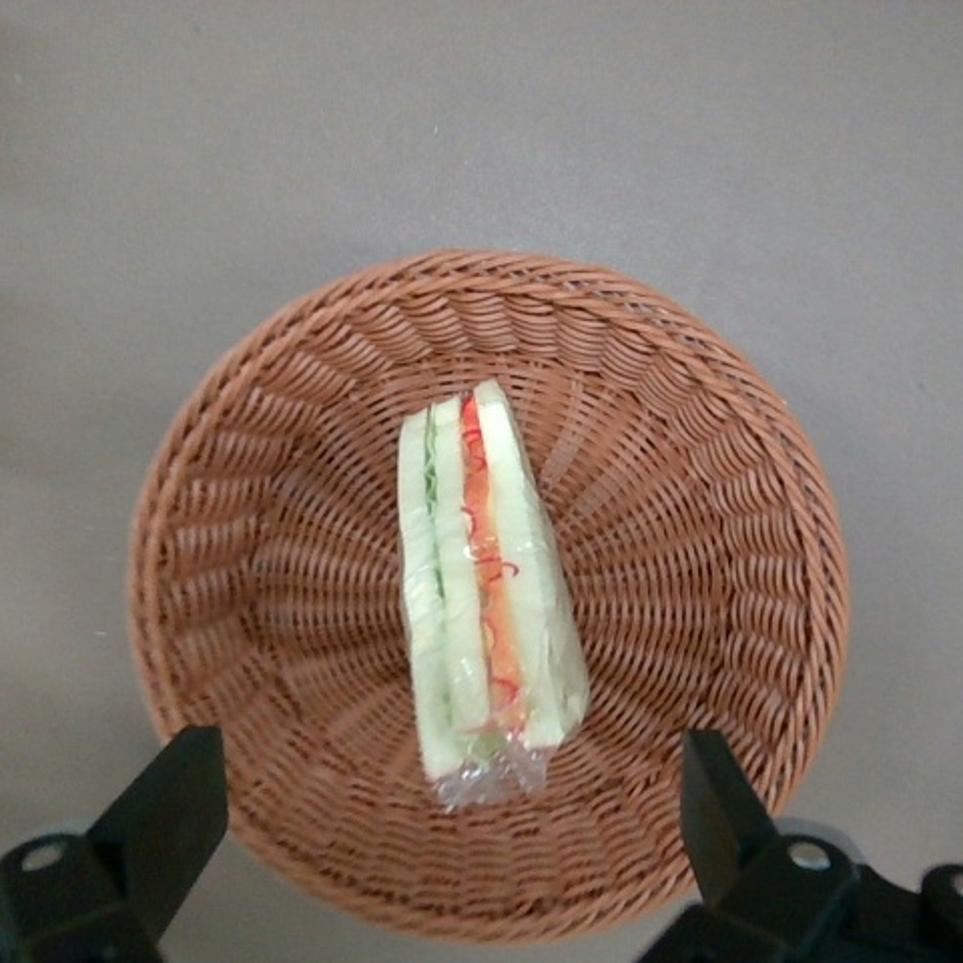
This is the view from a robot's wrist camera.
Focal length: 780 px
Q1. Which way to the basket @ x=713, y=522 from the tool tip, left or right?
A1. right

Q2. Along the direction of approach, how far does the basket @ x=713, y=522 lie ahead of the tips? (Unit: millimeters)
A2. 187 millimeters

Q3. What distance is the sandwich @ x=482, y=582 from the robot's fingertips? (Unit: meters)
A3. 0.107 meters

